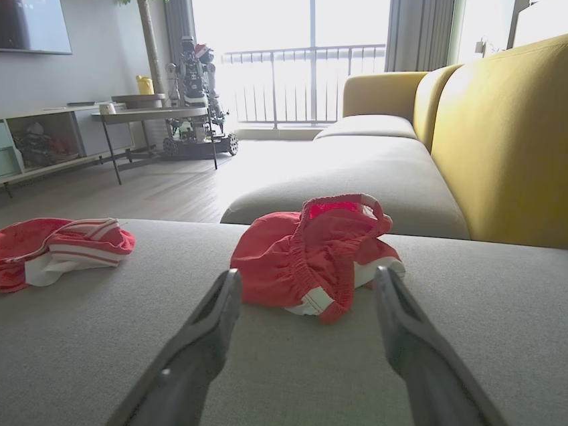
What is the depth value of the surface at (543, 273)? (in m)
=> 0.37 m
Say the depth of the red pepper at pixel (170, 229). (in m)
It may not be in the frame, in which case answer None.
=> None
